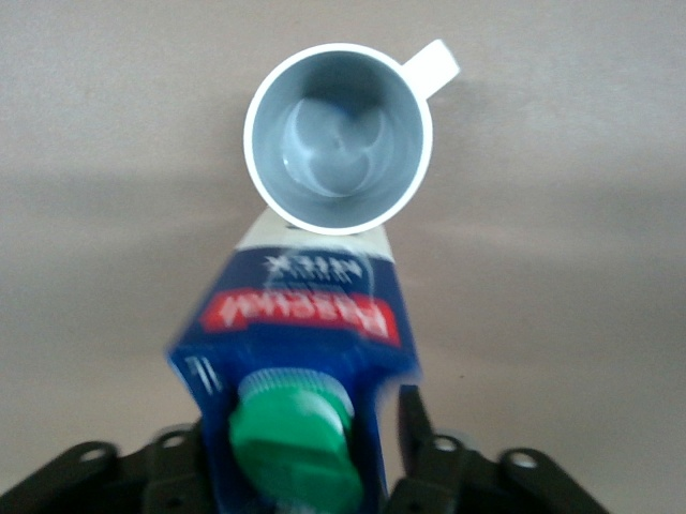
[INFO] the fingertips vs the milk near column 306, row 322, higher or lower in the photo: Lower.
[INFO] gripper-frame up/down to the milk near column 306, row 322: 0.05 m up.
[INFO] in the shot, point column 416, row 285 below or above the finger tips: Above.
